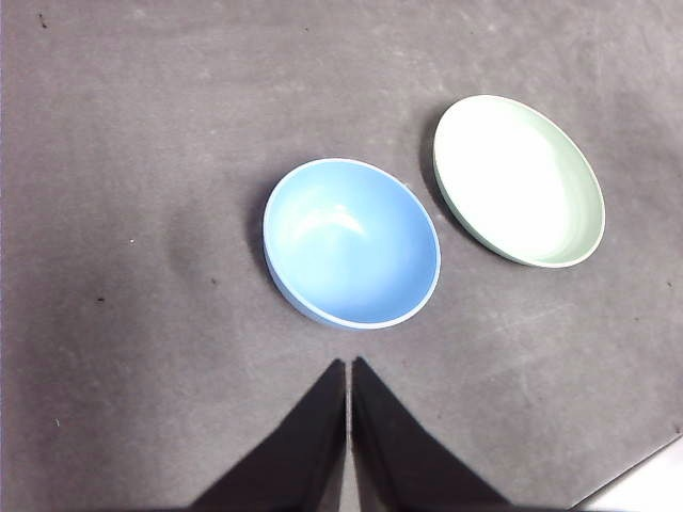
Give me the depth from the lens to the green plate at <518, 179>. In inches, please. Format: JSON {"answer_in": 20.3}
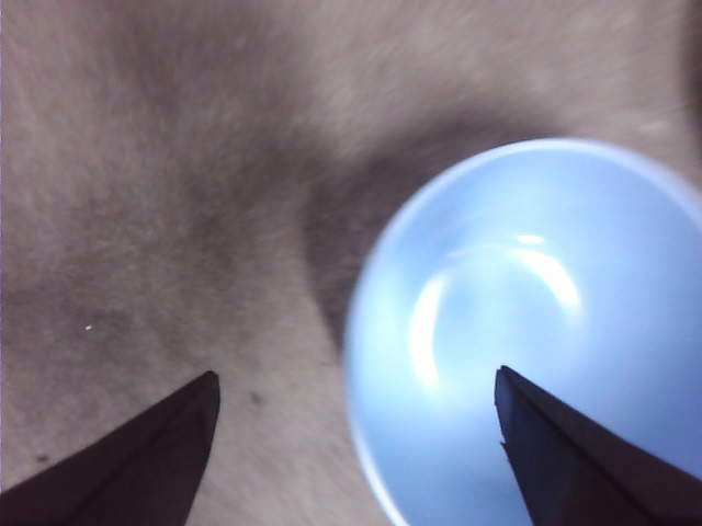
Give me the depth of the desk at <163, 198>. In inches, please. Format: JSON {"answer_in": 7.1}
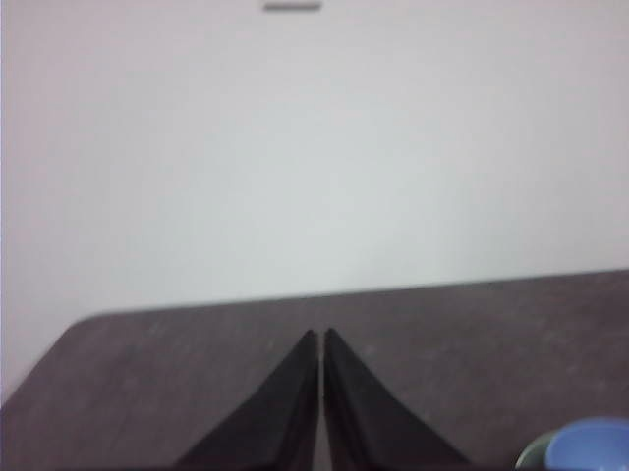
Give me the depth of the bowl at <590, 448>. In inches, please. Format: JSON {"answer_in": 14.2}
